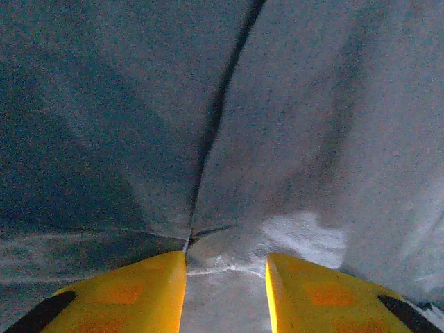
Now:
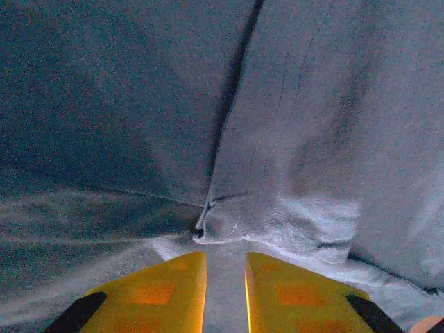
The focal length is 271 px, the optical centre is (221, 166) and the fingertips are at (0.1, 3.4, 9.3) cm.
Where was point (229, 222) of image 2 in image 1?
[212, 254]
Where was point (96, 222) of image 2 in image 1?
[72, 261]
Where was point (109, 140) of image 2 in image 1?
[90, 183]
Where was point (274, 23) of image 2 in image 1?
[255, 64]
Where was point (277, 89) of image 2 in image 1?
[260, 126]
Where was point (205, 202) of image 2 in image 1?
[187, 236]
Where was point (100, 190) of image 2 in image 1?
[78, 230]
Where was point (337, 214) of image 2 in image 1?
[323, 245]
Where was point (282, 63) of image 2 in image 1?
[264, 101]
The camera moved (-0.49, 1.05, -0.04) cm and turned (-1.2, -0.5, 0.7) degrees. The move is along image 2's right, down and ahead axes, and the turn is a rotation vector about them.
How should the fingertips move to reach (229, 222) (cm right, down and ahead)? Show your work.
In image 1: (212, 254)
Lens distortion: small
Without the rotation = (212, 254) rotated by (1.2, 0.5, -0.7) degrees = (215, 248)
Shift in y = 248 - 222 = 26 px
Pixels from centre = 248 - 166 = 82 px
Depth = (focal length · move down - pixels from centre · move ahead) / shift = (271 · 1.05 - 82 · (-0.04)) / 26 = (284.55 - (-3.28)) / 26 = 287.83 / 26 = 11.1 cm
Right of the camera = (x - centre x) · depth / focal length = (229 - 221) · 11.1 / 271 = 0.3 cm
Down from the camera = (y - centre y) · depth / focal length = (222 - 166) · 11.1 / 271 = 2.3 cm
From the fingertips = (right, down, depth) - fingertips = (0.3, 2.3, 11.1) - (0.1, 3.4, 9.3) = (0.2, -1.1, 1.8) cm
If I closed now, would that point be between the fingertips? no
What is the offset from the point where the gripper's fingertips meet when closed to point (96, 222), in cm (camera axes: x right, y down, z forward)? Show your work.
In image 1: (72, 261)
Lens distortion: small
Without the rotation = (72, 261) rotated by (1.2, 0.5, -0.7) degrees = (77, 256)
Shift in y = 256 - 222 = 34 px
Pixels from centre = 256 - 166 = 90 px
Depth = (focal length · move down - pixels from centre · move ahead) / shift = (271 · 1.05 - 90 · (-0.04)) / 34 = (284.55 - (-3.6)) / 34 = 288.15 / 34 = 8.5 cm
Right of the camera = (x - centre x) · depth / focal length = (96 - 221) · 8.5 / 271 = -3.9 cm
Down from the camera = (y - centre y) · depth / focal length = (222 - 166) · 8.5 / 271 = 1.8 cm
From the fingertips = (right, down, depth) - fingertips = (-3.9, 1.8, 8.5) - (0.1, 3.4, 9.3) = (-4.0, -1.6, -0.8) cm
If I closed now, would that point be between the fingertips? no
